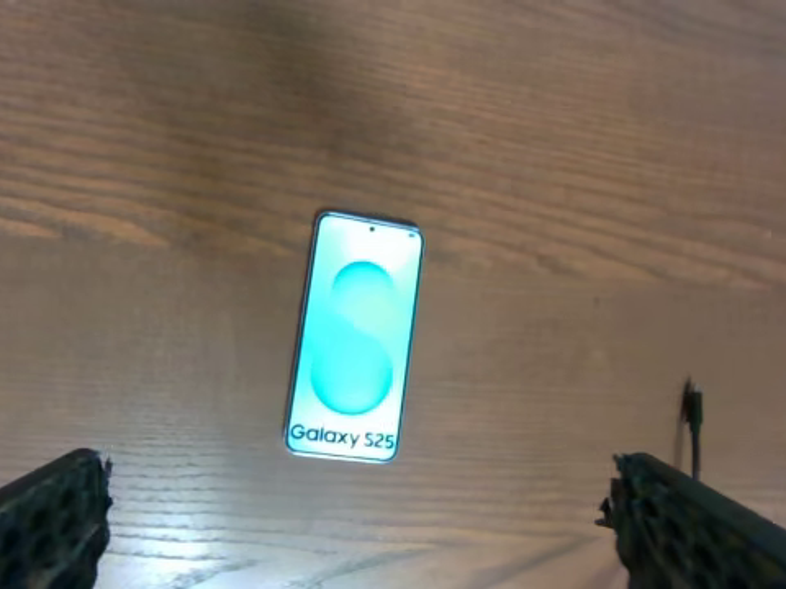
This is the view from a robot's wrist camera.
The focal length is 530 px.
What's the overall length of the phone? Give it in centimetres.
14.7 cm
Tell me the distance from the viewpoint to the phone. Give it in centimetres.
33.1 cm
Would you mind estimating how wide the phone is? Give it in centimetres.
6.8 cm
